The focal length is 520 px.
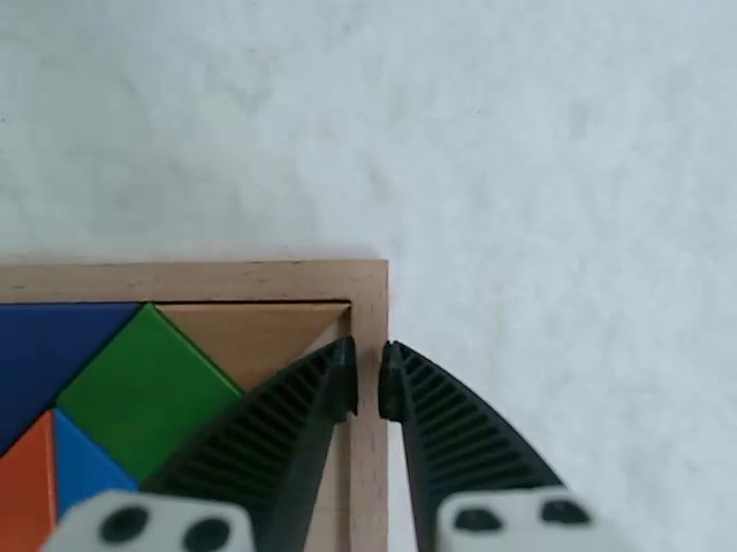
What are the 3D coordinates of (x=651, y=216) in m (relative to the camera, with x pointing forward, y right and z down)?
(0.143, 0.075, -0.016)

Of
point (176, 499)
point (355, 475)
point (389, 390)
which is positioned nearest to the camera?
point (176, 499)

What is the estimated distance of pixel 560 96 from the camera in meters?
0.140

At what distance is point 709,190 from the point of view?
5.62 inches

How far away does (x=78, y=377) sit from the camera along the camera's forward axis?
0.438 ft

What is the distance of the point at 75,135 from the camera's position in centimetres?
13.9

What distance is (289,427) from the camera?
9.9 cm

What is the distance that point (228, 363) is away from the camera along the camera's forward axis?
0.446ft

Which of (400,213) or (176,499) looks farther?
(400,213)

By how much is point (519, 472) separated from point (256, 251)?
0.292ft

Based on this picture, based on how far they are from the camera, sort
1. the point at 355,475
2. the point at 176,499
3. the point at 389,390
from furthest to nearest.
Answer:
the point at 355,475, the point at 389,390, the point at 176,499

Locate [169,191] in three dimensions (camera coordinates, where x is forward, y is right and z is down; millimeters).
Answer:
(141, -57, -23)

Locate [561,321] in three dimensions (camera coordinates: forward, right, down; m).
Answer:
(0.145, 0.051, 0.013)

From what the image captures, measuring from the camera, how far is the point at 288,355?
0.135 m

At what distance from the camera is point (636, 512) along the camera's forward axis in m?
0.149

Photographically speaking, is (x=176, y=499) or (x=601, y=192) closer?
(x=176, y=499)

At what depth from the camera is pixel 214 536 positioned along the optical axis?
0.074 meters

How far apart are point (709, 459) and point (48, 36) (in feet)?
0.710

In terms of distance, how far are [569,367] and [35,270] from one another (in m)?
0.145

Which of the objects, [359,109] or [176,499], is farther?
[359,109]

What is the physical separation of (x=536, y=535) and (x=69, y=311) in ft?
0.395

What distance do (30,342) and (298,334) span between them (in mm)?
68

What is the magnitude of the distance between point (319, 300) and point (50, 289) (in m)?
0.070
